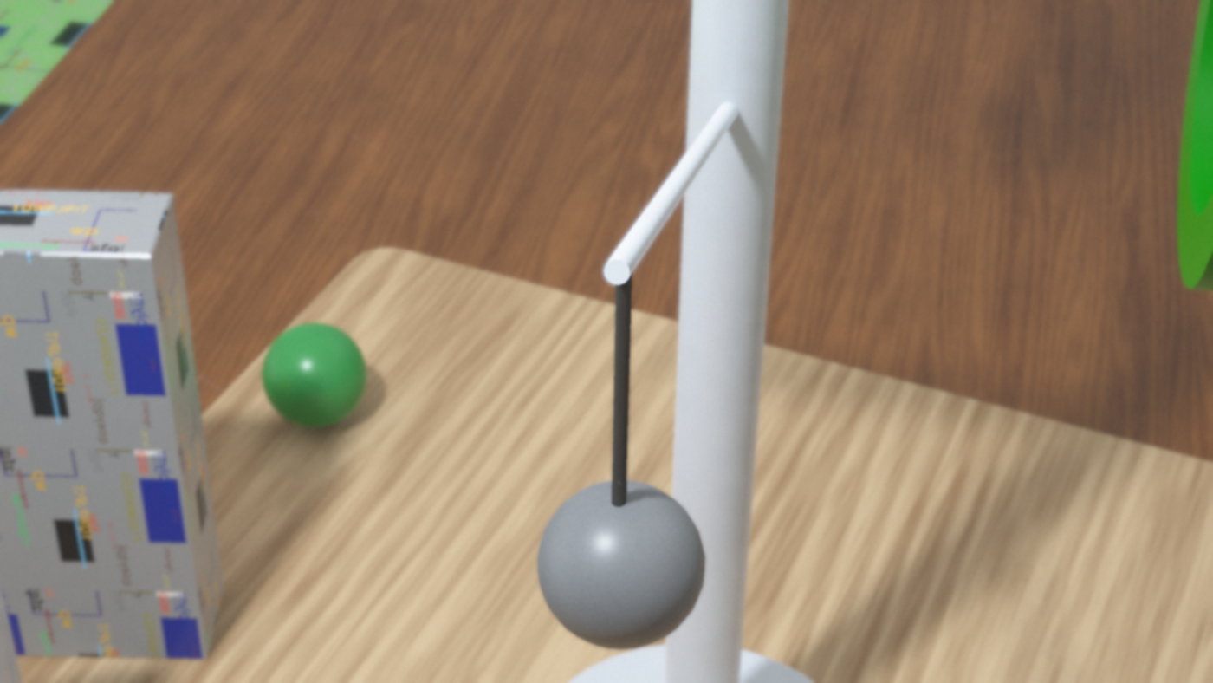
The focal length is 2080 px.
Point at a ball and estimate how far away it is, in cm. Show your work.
Pixel: (621, 566)
Endpoints: (537, 565), (704, 565)
Size in the image = 704 - 537 = 167 px
Real size ~ 3.6 cm
Distance from the camera = focal length * real size / size in the image = 2080 * 3.6 / 167 = 44.8 cm
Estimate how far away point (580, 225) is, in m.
1.021
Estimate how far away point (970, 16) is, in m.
1.208
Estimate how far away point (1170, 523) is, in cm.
84.7
